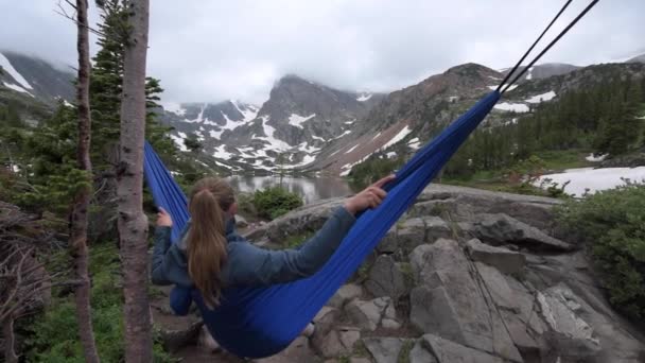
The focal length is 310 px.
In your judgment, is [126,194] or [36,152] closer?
[126,194]

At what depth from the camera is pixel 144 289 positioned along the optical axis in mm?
1691

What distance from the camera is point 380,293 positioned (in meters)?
3.70

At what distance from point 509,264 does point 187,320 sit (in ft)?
12.6

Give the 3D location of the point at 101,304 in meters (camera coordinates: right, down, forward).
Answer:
(-3.02, 1.67, 4.17)

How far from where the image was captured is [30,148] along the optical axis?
12.6 ft

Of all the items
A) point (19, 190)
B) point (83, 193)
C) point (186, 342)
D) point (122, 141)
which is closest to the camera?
point (122, 141)

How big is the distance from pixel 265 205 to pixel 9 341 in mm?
7513

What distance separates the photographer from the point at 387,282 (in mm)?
3717

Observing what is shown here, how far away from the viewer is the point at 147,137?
611cm

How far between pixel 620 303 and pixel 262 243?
4.88 metres

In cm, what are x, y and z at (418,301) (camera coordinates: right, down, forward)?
(103, 129, 326)

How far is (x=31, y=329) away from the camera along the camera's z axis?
143 inches

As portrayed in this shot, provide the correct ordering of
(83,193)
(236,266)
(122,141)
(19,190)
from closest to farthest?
(236,266) → (122,141) → (83,193) → (19,190)

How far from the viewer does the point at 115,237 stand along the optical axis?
283 inches

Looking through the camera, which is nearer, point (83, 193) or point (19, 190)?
point (83, 193)

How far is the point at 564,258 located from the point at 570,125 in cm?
4858

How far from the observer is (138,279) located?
1657 millimetres

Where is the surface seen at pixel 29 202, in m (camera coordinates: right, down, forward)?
(-2.18, 0.15, 2.26)

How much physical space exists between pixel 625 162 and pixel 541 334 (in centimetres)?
2975

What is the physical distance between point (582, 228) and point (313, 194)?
37.3 metres

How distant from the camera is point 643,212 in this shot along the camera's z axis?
10.1 feet

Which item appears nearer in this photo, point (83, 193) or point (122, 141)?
point (122, 141)
